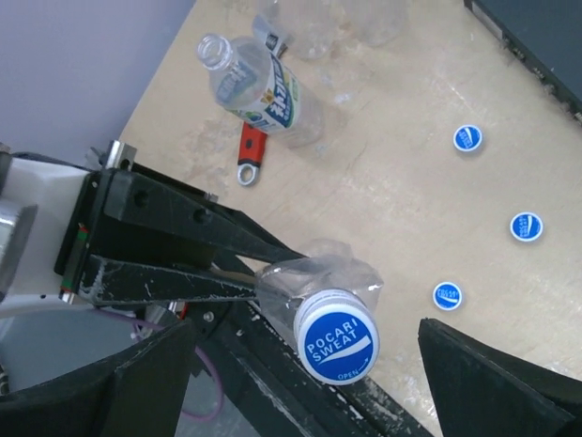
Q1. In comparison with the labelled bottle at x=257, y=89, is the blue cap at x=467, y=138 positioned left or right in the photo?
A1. right

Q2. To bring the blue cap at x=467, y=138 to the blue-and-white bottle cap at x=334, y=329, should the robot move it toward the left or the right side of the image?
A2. left

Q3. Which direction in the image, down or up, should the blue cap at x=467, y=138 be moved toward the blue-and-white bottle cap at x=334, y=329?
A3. down

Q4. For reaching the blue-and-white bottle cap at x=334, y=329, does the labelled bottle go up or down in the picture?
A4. down

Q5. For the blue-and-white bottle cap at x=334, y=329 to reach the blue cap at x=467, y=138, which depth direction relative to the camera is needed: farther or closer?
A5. farther

